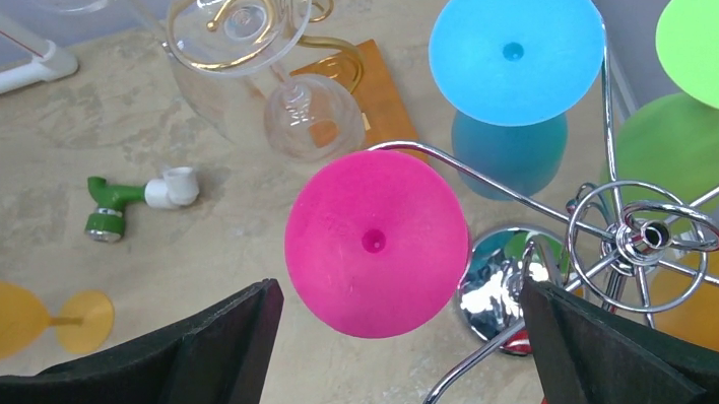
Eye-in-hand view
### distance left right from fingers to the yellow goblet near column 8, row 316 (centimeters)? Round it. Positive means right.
-36

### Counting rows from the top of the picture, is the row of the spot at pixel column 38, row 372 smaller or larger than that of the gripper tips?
larger

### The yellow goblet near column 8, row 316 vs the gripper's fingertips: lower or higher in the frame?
lower

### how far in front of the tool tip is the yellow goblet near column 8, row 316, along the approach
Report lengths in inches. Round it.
4

